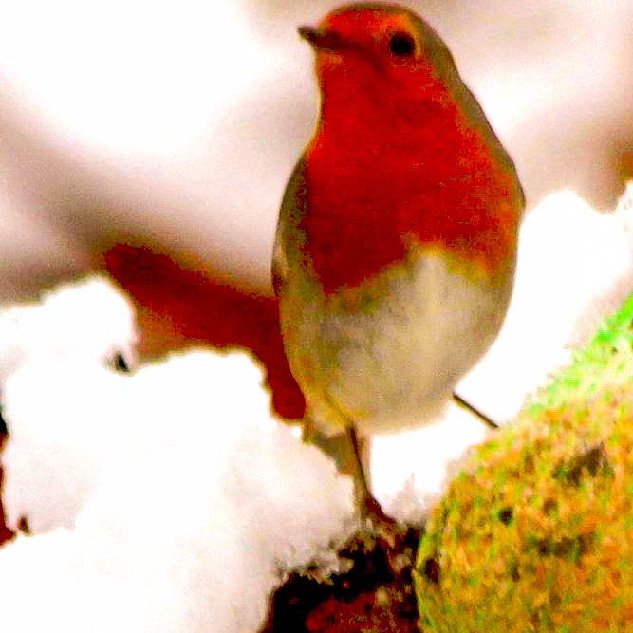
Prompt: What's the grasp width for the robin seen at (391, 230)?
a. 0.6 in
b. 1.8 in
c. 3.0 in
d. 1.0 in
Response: b.

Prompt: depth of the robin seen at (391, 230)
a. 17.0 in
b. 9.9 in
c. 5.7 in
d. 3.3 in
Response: b.

